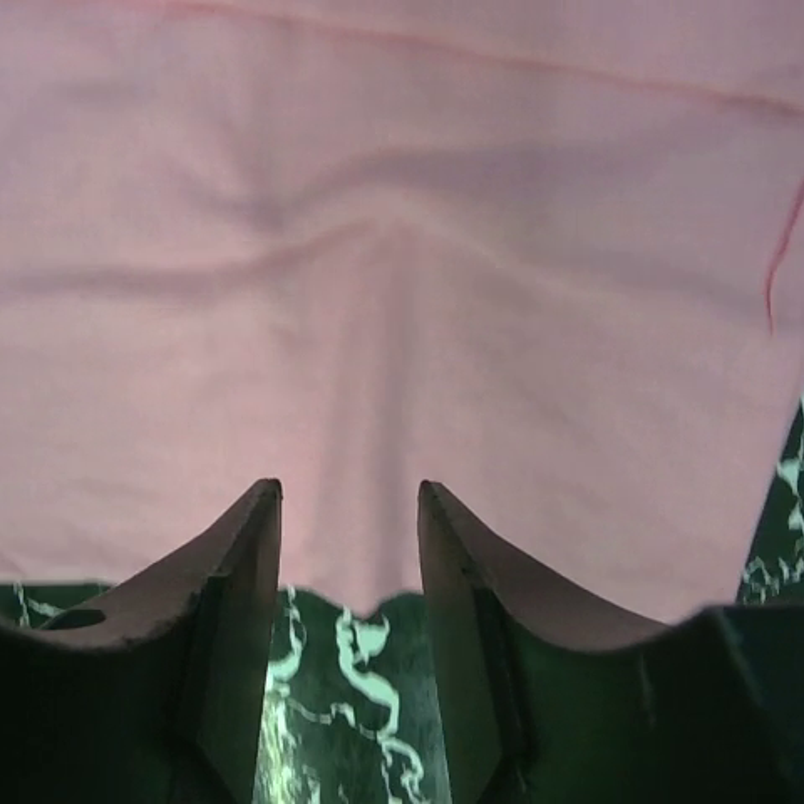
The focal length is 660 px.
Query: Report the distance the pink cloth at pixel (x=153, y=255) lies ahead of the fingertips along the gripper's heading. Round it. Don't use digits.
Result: Eleven centimetres.
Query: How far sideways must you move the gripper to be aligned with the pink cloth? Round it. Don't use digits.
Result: Left seven centimetres.
